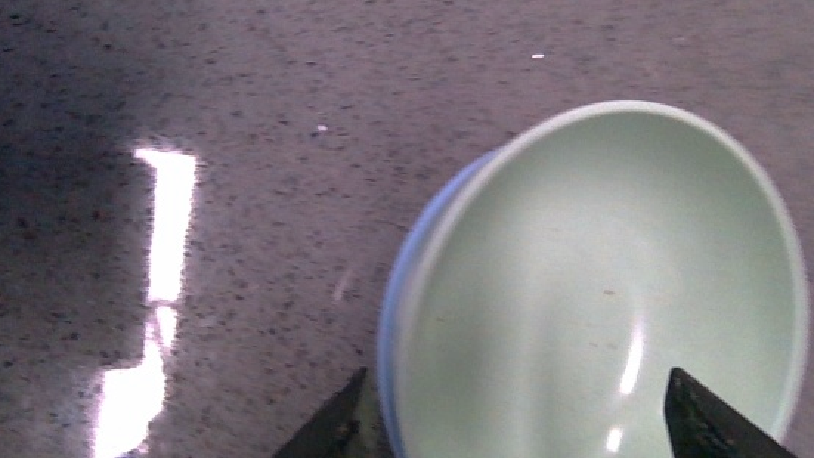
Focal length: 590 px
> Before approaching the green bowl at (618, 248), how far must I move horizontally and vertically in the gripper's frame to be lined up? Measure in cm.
5.2 cm right, then 4.1 cm down
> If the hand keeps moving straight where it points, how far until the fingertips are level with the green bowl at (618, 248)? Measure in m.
0.119 m
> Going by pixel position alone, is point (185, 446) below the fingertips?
yes
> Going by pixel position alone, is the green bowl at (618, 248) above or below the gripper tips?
above
